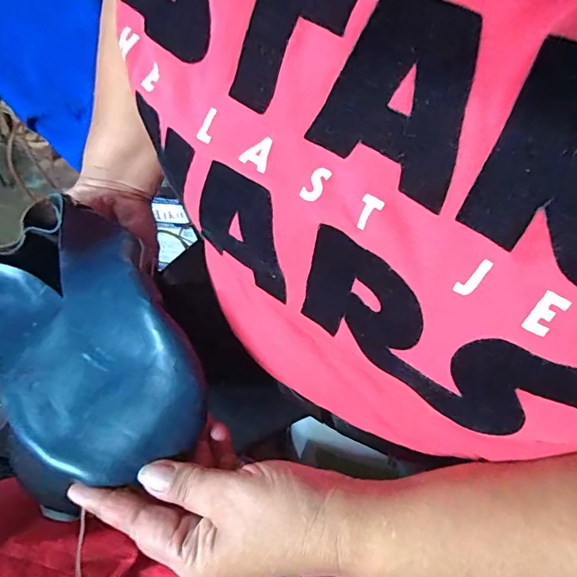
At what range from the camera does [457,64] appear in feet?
0.408

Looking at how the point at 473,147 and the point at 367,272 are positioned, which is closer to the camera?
the point at 473,147

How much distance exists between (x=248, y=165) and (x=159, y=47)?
6.6 centimetres

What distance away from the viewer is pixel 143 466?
24.2cm

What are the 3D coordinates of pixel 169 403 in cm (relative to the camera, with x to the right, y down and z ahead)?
(-6.5, 6.4, 25.3)

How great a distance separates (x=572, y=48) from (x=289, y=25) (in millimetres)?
89

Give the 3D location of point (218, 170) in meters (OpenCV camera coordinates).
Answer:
(-0.027, -0.046, 0.180)

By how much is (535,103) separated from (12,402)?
0.957 ft

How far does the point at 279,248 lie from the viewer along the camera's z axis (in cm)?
17.9

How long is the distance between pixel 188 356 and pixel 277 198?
12.7 centimetres

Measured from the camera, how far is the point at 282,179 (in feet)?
0.545

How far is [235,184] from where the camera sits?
177 mm

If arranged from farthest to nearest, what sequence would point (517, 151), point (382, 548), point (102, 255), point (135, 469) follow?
point (102, 255), point (135, 469), point (382, 548), point (517, 151)

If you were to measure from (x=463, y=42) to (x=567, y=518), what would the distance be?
189 mm

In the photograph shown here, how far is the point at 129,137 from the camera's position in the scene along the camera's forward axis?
406 mm

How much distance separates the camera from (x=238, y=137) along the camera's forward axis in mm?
174

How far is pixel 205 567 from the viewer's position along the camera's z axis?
211 mm

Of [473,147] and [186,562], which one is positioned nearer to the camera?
[473,147]

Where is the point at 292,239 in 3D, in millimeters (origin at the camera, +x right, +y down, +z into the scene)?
(2, -19, 172)

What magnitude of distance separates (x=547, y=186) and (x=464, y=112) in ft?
0.106

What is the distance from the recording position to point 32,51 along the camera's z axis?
1.973ft

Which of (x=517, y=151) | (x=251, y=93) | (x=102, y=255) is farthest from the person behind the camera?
(x=102, y=255)
